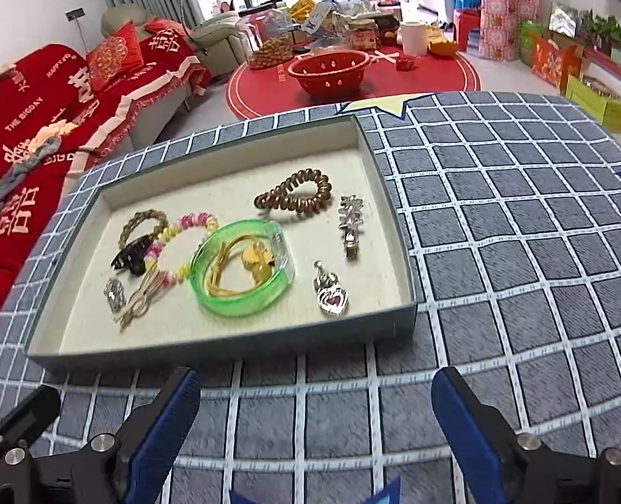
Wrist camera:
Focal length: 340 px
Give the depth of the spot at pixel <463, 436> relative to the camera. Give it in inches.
3.0 in

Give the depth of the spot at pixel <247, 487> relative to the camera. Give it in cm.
14.4 cm

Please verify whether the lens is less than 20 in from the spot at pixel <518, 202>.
Yes

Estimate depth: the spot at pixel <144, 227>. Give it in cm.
30.7 cm

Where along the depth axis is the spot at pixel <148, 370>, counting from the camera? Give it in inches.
8.0 in

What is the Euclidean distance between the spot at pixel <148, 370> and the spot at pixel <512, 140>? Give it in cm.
38.1 cm

